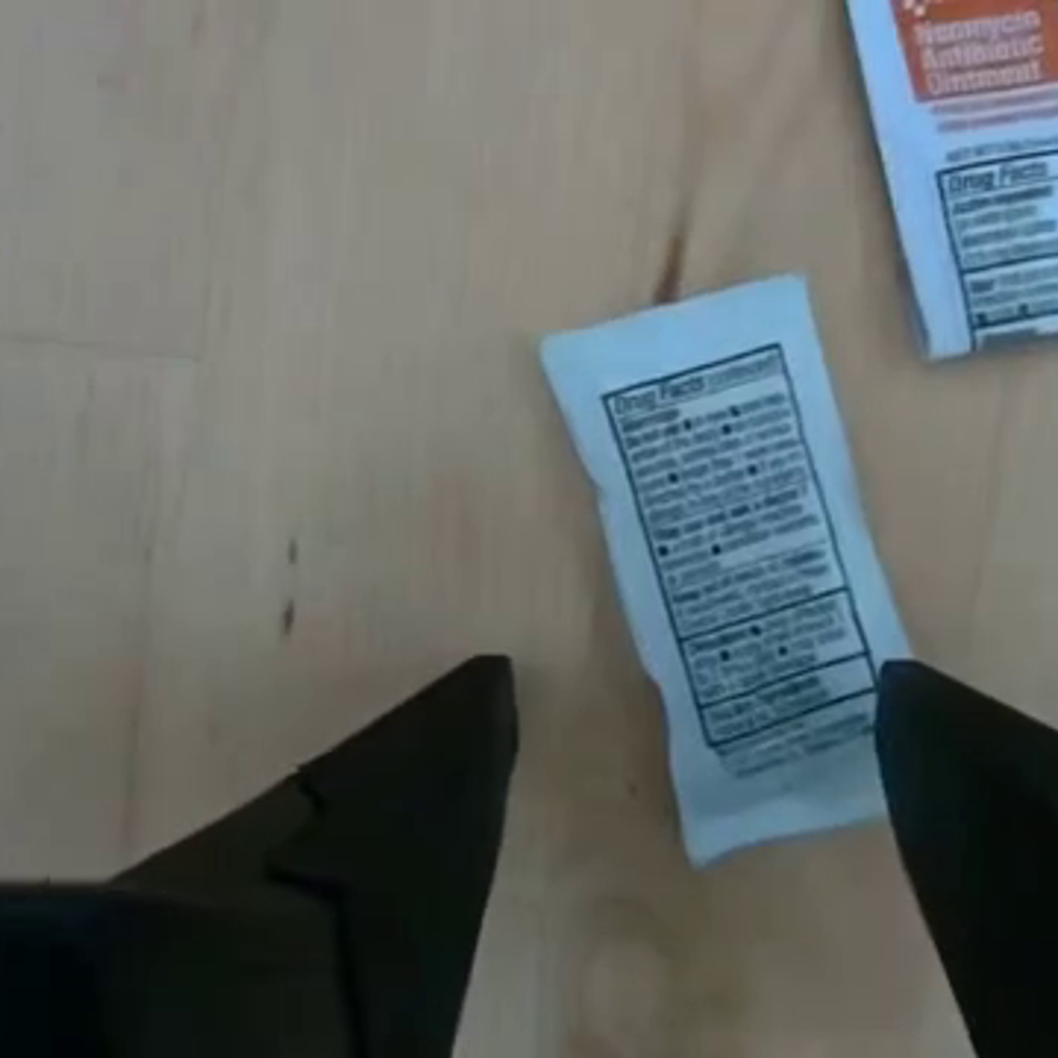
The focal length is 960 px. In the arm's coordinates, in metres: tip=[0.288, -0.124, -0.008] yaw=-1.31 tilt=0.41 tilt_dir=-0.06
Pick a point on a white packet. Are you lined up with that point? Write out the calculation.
White packet: at (742, 559)
Where the gripper would land: (662, 703)
Offset right in the image ≈ 0.009 m
Offset up in the image ≈ 0.017 m
Image right, in the arm's axes = (cos(yaw), sin(yaw)) = (cos(-1.31), sin(-1.31)) = (0.258, -0.966)
Image up, in the arm's axes = (-sin(yaw), cos(yaw)) = (0.966, 0.258)
Move = offset right * image right + offset up * image up = 0.009 * (0.258, -0.966) + 0.017 * (0.966, 0.258) = (0.019, -0.004) m
New position = tip + move = (0.288, -0.124) + (0.019, -0.004) = (0.307, -0.128) m
Distance to move = sqrt(0.019^2 + (-0.004)^2) = 0.019 m
Lined up (within 0.02 m)? 0.019 < 0.02, so yes
